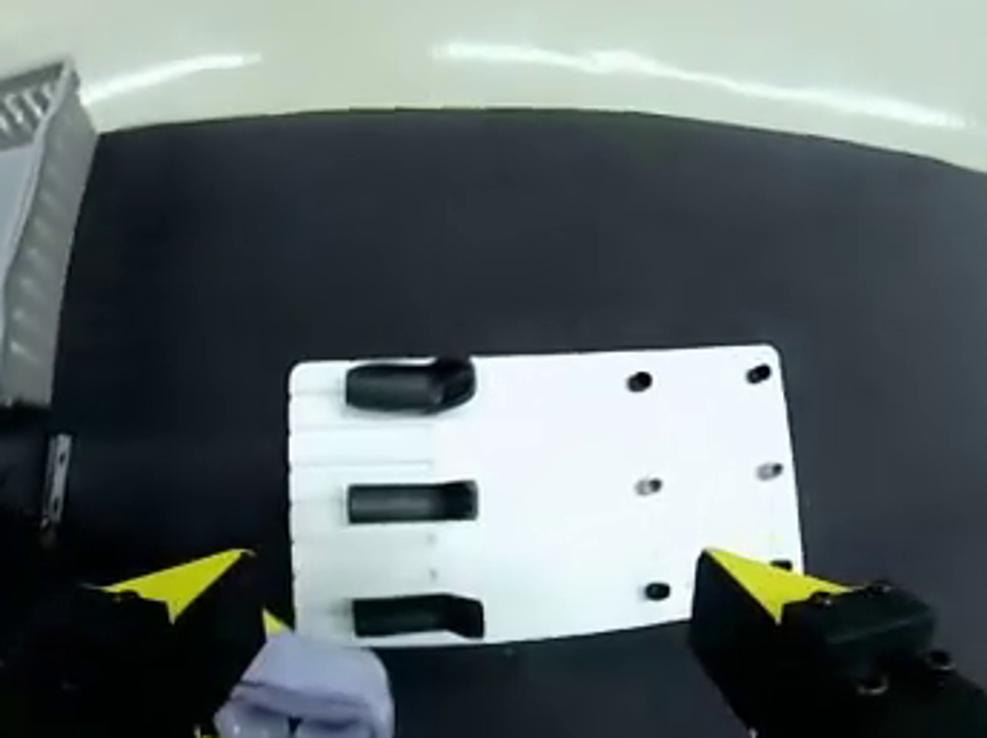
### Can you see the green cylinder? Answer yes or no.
no

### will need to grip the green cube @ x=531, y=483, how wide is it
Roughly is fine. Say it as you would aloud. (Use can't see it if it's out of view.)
can't see it

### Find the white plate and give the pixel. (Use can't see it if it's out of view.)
x=590, y=470

